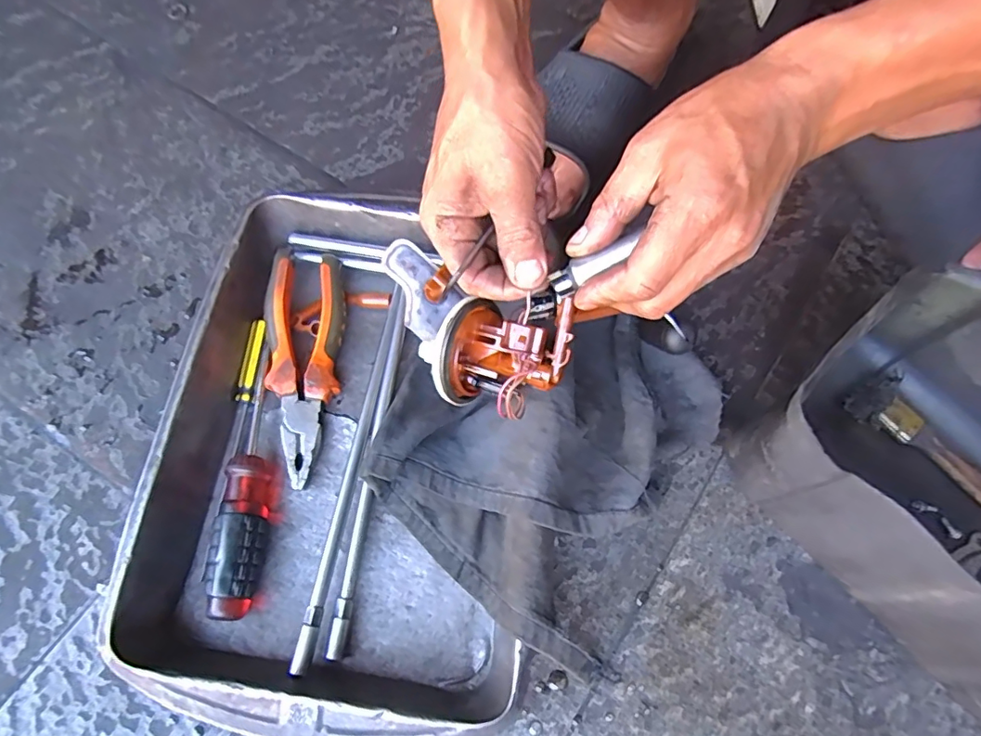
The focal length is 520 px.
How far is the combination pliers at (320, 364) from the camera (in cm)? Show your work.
Edges: (292, 258), (292, 488)
Real size across the line of sight ≈ 16.7 cm
Apparent size = 488 - 258 = 230 px
Distance = focal length * real size / apparent size = 520 * 16.7 / 230 = 37.8 cm
